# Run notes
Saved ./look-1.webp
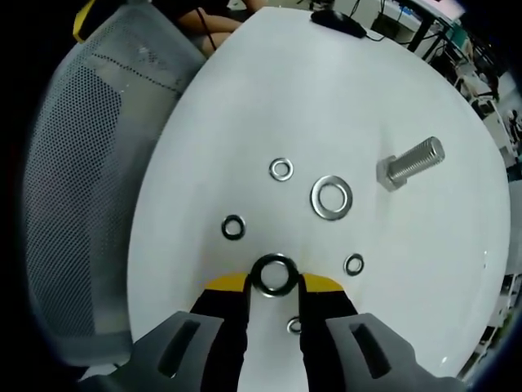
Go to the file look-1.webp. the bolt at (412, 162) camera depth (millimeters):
90
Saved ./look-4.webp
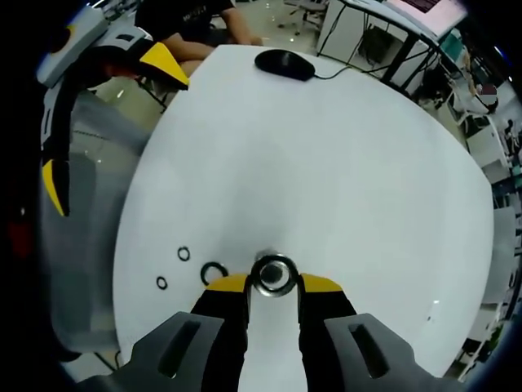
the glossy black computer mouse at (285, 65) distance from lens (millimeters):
228
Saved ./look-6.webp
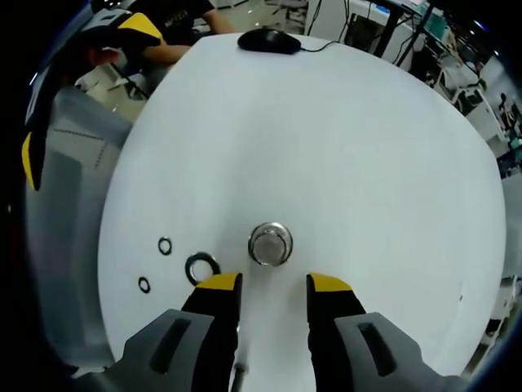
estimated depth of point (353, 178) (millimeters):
159
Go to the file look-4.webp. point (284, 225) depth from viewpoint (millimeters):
197
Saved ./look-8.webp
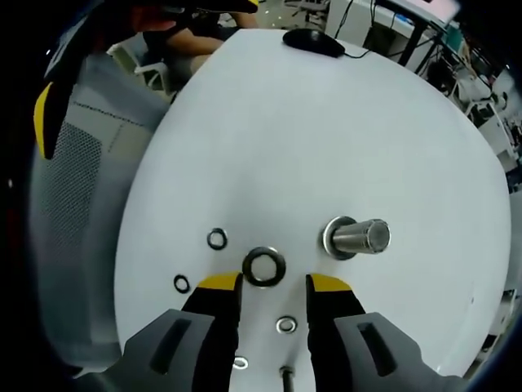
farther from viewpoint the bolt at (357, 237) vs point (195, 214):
point (195, 214)
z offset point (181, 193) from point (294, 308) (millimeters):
28
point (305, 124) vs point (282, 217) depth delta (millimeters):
22
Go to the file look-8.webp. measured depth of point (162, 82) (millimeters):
585
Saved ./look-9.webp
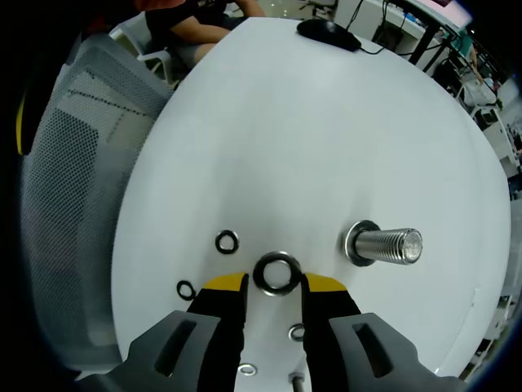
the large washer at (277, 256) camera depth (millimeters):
124
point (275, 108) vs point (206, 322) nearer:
point (206, 322)
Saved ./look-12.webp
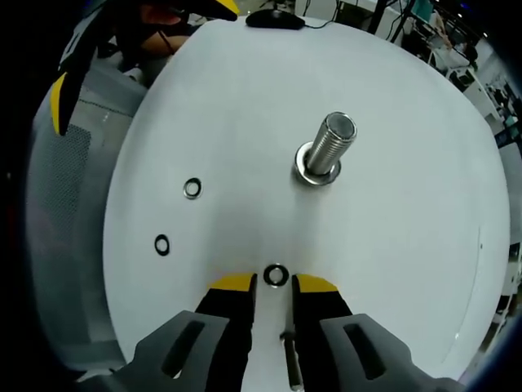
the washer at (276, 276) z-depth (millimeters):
124
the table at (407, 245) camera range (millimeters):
123
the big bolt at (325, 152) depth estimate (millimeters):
91
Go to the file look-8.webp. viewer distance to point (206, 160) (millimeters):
161
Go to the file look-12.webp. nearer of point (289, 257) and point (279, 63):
point (289, 257)
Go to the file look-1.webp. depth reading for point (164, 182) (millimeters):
137
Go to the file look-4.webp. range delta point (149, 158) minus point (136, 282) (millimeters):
37
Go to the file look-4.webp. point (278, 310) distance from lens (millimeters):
176
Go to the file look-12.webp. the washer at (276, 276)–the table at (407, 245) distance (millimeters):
131
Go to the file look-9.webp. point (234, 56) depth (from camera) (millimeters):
175
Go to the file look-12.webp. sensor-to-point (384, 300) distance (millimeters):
114
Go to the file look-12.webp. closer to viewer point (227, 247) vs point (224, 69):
point (227, 247)
